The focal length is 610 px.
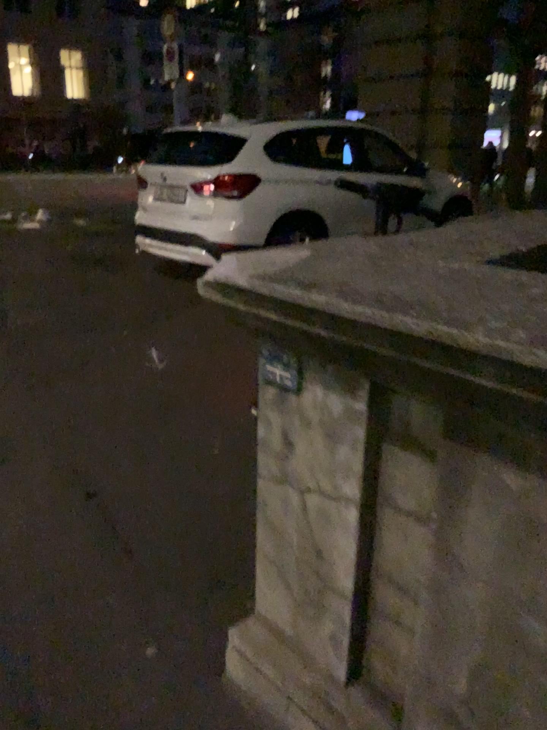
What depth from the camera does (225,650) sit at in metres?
1.58

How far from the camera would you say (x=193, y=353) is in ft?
13.4

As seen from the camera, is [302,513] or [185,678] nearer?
[302,513]

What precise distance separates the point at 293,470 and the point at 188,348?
2992 mm

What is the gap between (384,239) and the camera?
1313 mm

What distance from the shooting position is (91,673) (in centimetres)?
158

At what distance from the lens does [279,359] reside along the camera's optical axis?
47.4 inches

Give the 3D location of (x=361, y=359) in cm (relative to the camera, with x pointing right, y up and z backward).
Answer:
(15, 0, -101)

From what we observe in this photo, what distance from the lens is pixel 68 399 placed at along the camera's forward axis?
3.32m

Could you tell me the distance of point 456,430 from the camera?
0.94 meters

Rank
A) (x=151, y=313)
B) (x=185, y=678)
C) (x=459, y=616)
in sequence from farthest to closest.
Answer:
1. (x=151, y=313)
2. (x=185, y=678)
3. (x=459, y=616)

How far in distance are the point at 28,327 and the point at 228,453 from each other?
99.9 inches

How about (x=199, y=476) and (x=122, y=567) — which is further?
(x=199, y=476)

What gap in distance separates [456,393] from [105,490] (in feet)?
6.08

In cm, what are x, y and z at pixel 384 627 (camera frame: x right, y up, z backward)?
(22, -54, -122)

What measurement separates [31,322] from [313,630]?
400 centimetres

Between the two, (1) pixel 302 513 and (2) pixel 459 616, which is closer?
(2) pixel 459 616

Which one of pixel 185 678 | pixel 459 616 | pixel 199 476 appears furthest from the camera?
pixel 199 476

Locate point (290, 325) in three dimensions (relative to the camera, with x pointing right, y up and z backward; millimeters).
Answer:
(32, 56, -1073)

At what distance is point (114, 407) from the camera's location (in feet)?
10.5

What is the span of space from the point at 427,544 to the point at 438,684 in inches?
9.7

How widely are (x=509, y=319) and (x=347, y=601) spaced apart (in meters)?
0.71

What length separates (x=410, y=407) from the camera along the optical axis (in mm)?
1047
